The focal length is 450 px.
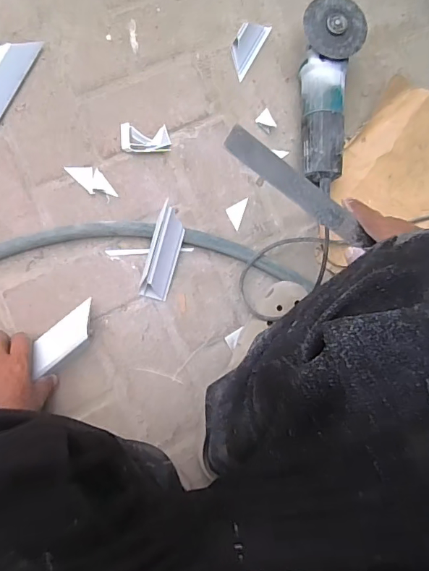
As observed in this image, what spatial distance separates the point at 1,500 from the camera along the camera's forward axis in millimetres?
250

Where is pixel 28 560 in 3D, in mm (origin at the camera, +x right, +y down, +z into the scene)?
(-101, 147, 254)

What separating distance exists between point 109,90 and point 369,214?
0.416 metres

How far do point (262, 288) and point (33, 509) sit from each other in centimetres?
47.0

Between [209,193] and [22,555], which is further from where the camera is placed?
[209,193]

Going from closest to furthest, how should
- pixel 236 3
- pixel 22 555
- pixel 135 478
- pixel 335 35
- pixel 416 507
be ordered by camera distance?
pixel 22 555 < pixel 416 507 < pixel 135 478 < pixel 335 35 < pixel 236 3

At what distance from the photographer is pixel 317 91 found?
655mm

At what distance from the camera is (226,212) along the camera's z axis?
694mm

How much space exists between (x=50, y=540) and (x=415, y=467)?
215 mm

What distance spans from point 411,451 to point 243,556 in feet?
0.538

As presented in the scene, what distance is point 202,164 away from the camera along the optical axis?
0.689 metres

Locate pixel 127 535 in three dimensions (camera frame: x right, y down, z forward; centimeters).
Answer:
(-6.1, 17.3, 33.0)

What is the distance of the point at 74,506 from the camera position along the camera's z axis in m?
0.291

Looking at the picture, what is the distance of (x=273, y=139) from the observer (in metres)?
0.703

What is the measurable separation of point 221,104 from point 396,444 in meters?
0.568

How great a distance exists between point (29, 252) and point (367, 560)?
535 mm

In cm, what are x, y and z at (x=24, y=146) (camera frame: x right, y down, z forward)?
(-27.0, -19.9, 62.2)

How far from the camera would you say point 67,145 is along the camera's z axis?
2.104 feet

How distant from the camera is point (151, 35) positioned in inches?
26.37

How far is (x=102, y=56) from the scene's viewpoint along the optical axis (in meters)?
0.652

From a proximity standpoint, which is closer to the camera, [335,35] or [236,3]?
[335,35]

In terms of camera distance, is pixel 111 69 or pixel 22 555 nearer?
pixel 22 555

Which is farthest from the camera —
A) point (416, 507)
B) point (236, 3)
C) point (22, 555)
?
point (236, 3)
